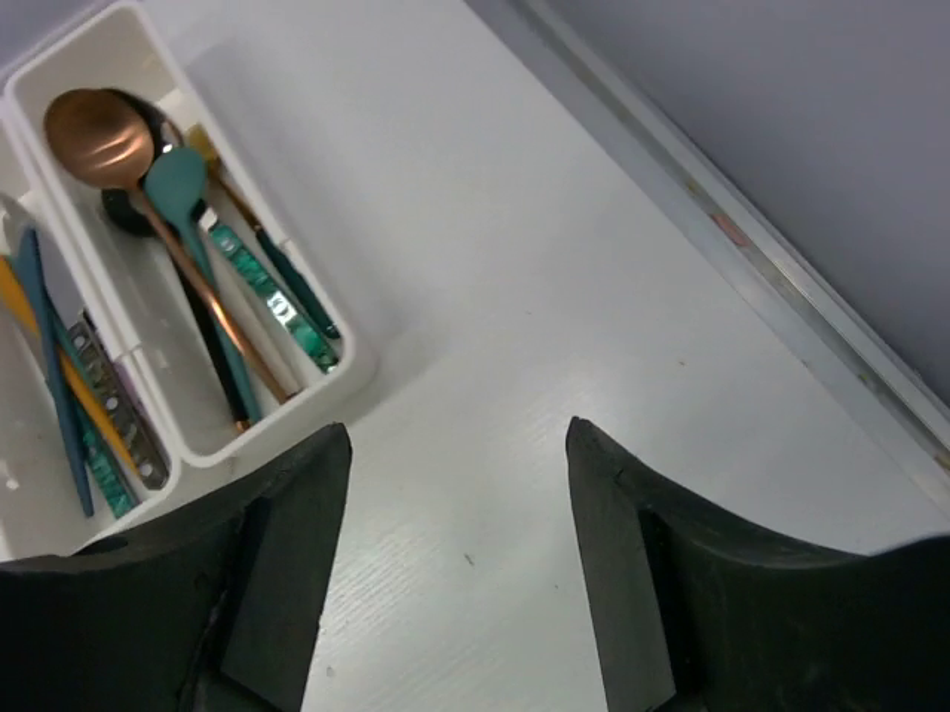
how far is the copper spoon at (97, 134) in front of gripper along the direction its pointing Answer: 7.8 inches along the approach axis.
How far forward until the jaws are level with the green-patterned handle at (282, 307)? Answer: Around 5.4 inches to go.
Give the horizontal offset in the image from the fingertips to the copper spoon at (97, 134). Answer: Estimate: 7.4 inches left.
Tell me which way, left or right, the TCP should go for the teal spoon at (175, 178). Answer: Hmm, left.
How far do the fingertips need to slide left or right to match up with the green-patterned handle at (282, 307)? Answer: It comes to 3.8 inches left.
